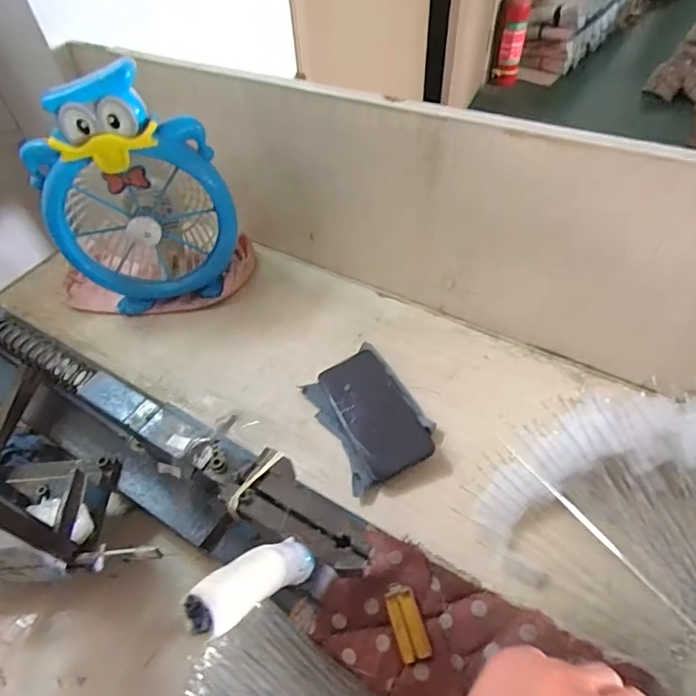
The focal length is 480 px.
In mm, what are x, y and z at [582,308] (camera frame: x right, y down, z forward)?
(273, -46, 558)

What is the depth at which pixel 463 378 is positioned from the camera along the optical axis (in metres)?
0.602

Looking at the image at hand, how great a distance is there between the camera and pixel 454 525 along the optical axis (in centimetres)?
47.8

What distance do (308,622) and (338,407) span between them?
23.7 centimetres

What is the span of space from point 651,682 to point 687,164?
0.406 m

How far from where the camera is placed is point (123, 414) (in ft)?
1.330

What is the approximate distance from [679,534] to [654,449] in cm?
7.8

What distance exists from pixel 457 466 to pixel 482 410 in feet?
0.260

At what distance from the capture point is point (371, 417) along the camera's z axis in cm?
55.9

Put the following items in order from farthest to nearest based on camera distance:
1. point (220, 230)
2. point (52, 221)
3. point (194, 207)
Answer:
point (194, 207), point (220, 230), point (52, 221)

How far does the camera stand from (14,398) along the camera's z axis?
51.1 cm

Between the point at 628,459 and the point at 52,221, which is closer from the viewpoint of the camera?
the point at 628,459

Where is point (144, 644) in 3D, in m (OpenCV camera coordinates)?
(-0.189, 0.275, 0.445)

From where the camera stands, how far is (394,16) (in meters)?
1.734

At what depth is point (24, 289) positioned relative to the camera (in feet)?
2.458

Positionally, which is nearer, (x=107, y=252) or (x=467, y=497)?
(x=467, y=497)

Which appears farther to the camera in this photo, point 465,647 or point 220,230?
point 220,230

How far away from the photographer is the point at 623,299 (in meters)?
0.517

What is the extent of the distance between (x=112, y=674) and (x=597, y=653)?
408 millimetres

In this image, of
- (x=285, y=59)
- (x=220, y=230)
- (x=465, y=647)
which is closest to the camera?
(x=465, y=647)

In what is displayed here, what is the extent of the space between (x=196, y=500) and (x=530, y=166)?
0.465 m

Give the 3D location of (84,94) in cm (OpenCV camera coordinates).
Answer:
(-27.0, -25.9, 49.2)

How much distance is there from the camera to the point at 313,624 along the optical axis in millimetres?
399
